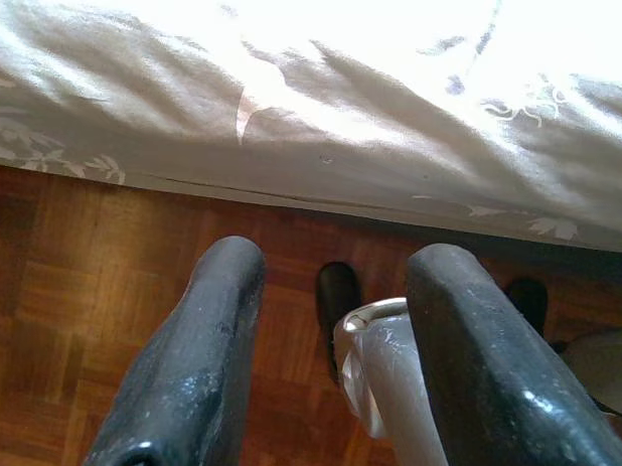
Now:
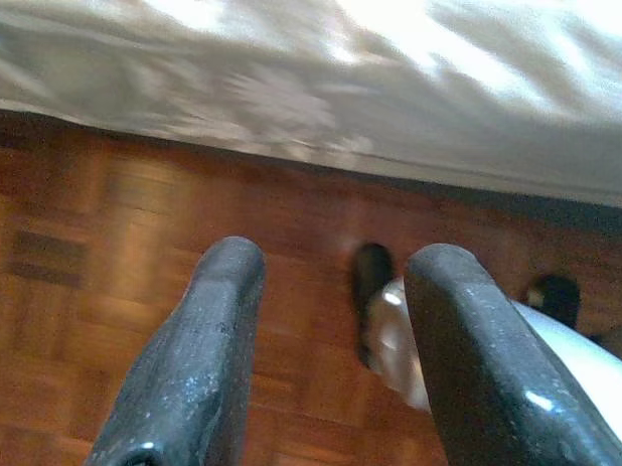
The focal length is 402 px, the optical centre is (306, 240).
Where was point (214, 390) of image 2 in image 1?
on the gripper
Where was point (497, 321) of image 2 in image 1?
on the gripper
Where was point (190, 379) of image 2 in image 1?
on the gripper
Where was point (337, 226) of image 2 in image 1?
hidden
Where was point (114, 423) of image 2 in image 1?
on the gripper
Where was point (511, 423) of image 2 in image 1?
on the gripper
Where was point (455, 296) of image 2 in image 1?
on the gripper
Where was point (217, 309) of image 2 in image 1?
on the gripper
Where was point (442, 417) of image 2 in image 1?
on the gripper
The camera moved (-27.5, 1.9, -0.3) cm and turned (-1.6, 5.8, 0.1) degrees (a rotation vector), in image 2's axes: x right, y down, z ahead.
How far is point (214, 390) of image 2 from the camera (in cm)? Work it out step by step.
Same point in image 1: it moves with the camera, so can't triangulate
Estimated depth ≈ 5.6 cm
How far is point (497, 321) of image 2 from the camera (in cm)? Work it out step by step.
Same point in image 1: it moves with the camera, so can't triangulate
Estimated depth ≈ 6.7 cm
